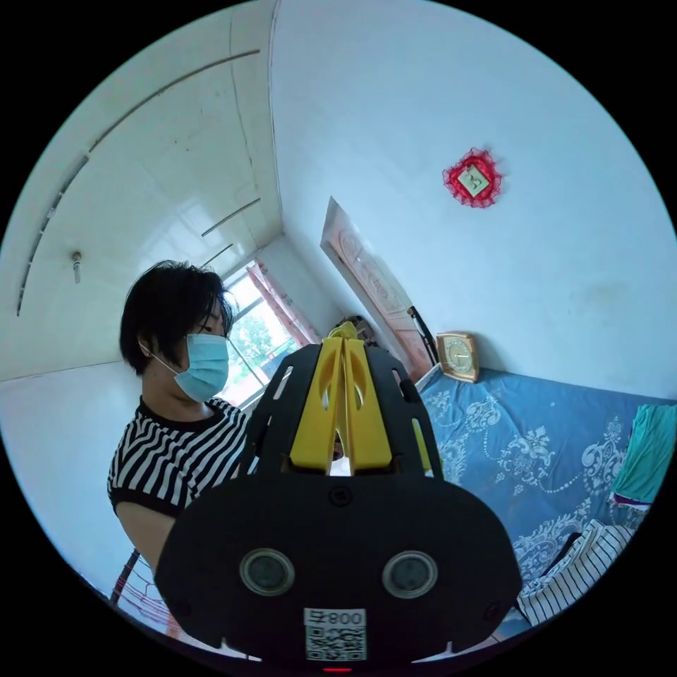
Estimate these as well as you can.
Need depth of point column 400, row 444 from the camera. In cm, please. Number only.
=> 6.2
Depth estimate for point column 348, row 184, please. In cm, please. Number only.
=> 113.9
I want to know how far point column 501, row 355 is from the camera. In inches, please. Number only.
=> 43.2
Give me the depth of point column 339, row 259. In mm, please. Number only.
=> 2514
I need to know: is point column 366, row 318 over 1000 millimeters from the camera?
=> Yes
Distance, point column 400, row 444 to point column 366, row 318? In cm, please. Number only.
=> 309.8
